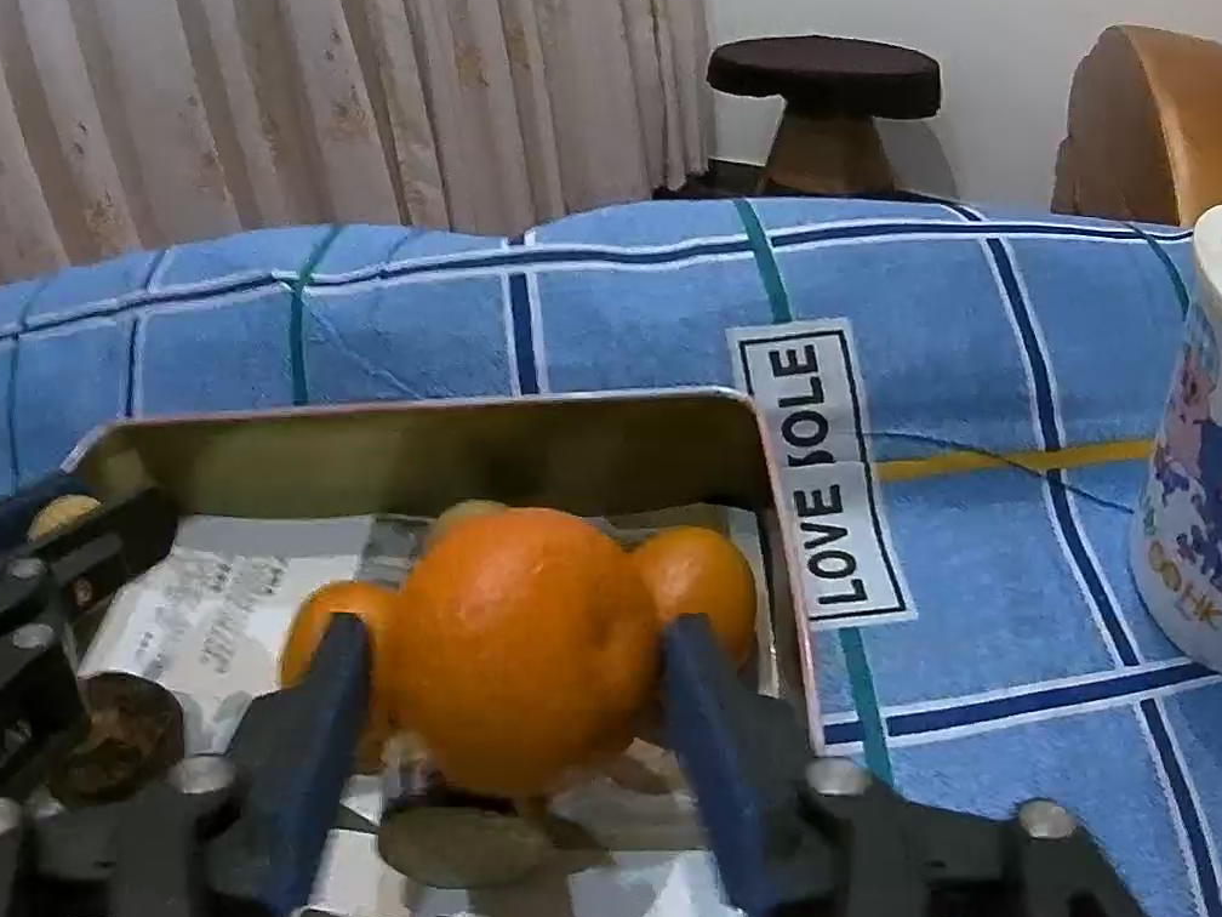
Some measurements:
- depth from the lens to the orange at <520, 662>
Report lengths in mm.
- 98 mm
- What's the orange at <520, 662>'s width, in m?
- 0.042 m
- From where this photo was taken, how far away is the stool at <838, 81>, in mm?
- 1452 mm
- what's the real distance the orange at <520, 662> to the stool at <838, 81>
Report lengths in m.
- 1.765 m
